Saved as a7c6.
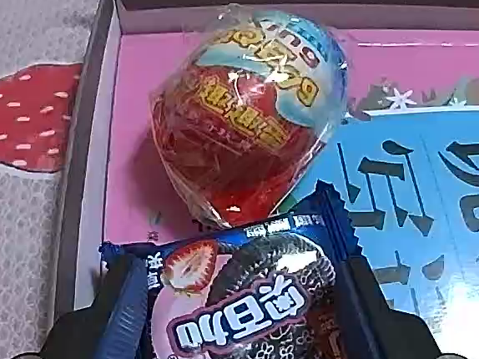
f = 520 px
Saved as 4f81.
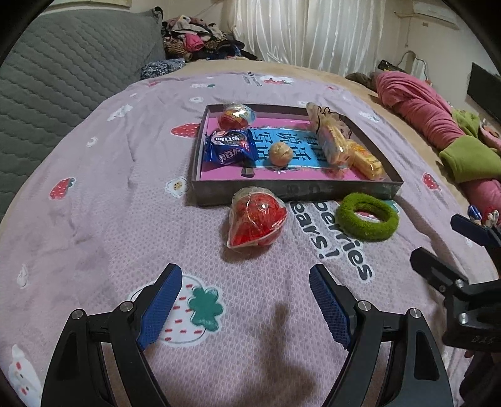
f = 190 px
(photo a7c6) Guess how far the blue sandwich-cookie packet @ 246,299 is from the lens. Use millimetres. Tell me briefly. 122 millimetres from the camera.
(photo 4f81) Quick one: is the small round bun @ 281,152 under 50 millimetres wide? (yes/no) yes
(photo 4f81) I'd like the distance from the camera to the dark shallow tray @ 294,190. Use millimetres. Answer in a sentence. That's 216 millimetres.
